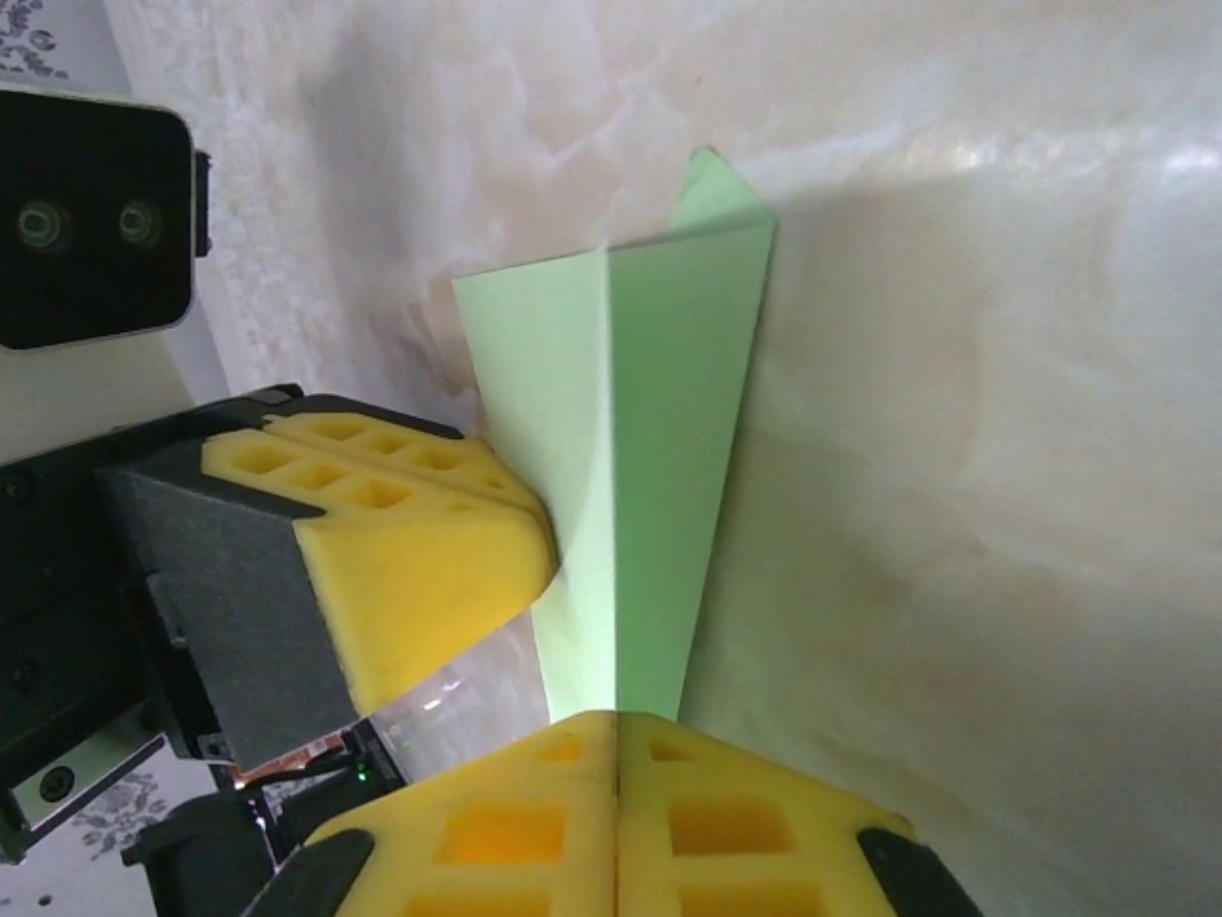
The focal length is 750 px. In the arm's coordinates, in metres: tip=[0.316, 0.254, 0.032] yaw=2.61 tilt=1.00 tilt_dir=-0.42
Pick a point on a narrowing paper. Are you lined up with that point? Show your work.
Narrowing paper: pixel (640, 423)
Where the gripper would land if lowered vertically: (741, 681)
Offset right in the image ≈ -0.016 m
Offset up in the image ≈ 0.036 m
Image right, in the arm's axes = (cos(yaw), sin(yaw)) = (cos(2.61), sin(2.61)) = (-0.862, 0.507)
Image up, in the arm's axes = (-sin(yaw), cos(yaw)) = (-0.507, -0.862)
Move = offset right × image right + offset up × image up = -0.016 × (-0.862, 0.507) + 0.036 × (-0.507, -0.862) = (-0.004, -0.039) m
New position = tip + move = (0.316, 0.254) + (-0.004, -0.039) = (0.312, 0.215) m
Distance to move = √((-0.004)² + (-0.039)²) = 0.039 m
Lined up (within 0.02 m)? 0.039 ≥ 0.02, so no
